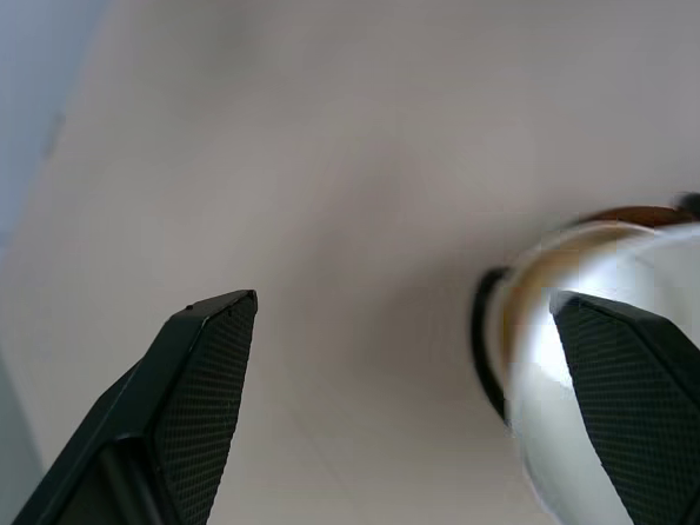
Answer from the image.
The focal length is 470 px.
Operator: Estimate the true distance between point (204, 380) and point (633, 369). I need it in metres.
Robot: 0.068 metres
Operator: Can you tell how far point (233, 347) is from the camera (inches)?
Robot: 3.4 inches
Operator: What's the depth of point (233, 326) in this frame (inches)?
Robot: 3.4 inches
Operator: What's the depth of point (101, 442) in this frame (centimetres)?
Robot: 5.5 centimetres
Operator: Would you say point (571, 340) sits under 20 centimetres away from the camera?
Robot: Yes
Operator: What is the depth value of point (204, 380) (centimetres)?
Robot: 7.0 centimetres
